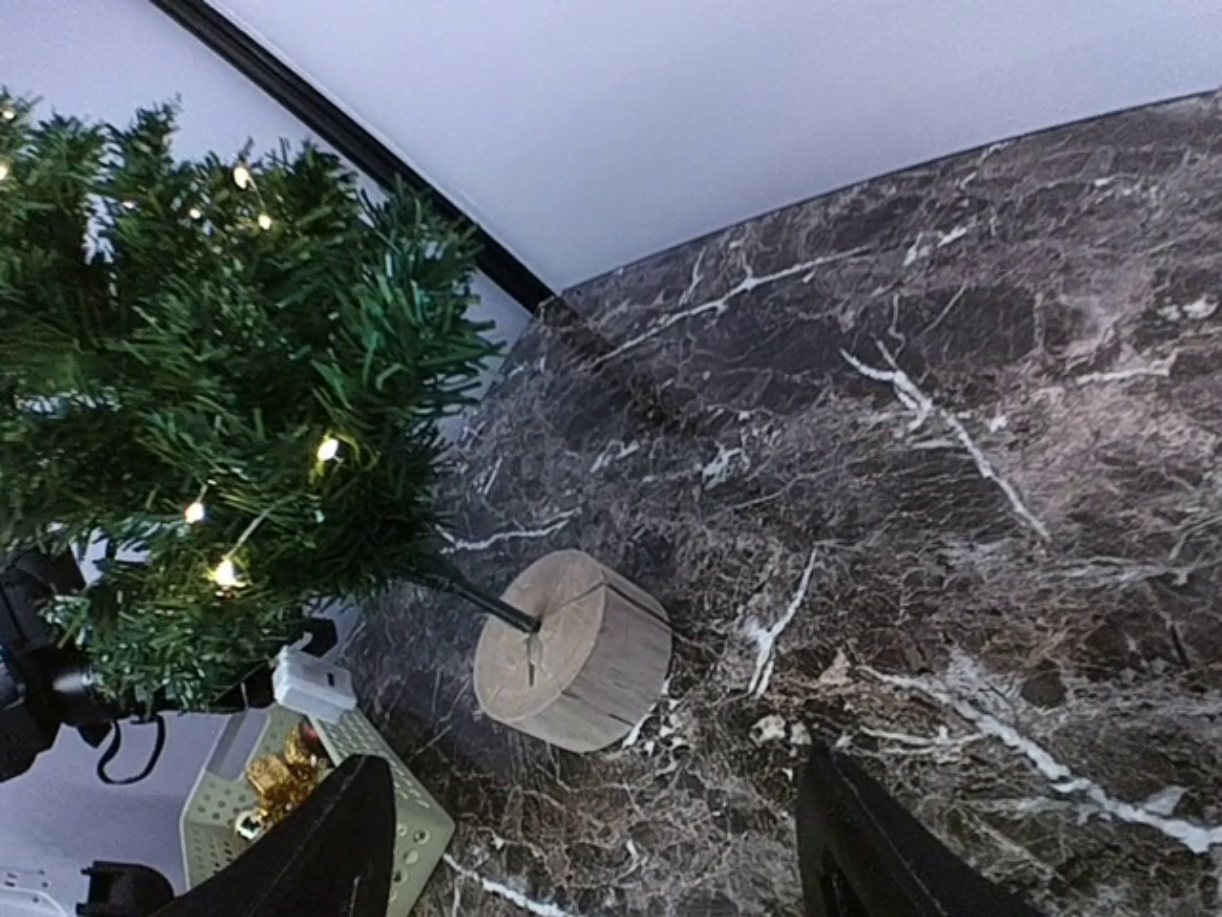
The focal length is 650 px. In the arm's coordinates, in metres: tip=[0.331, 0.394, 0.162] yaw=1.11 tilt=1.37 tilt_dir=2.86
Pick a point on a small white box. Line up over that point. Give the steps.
Small white box: pixel (312, 686)
Where the gripper would land: (909, 879)
Error right in the picture ≈ -0.120 m
Error up in the picture ≈ 0.058 m
Picture right, in the arm's axes = (cos(yaw), sin(yaw)) = (cos(1.11), sin(1.11)) = (0.445, 0.896)
Picture up, in the arm's axes = (-sin(yaw), cos(yaw)) = (-0.896, 0.445)
Move = error right × picture right + error up × picture up = -0.120 × (0.445, 0.896) + 0.058 × (-0.896, 0.445) = (-0.105, -0.082) m
New position = tip + move = (0.331, 0.394) + (-0.105, -0.082) = (0.226, 0.312) m
Length of the move = √((-0.105)² + (-0.082)²) = 0.133 m
Lined up before the move (within 0.02 m)? 0.133 ≥ 0.02, so no
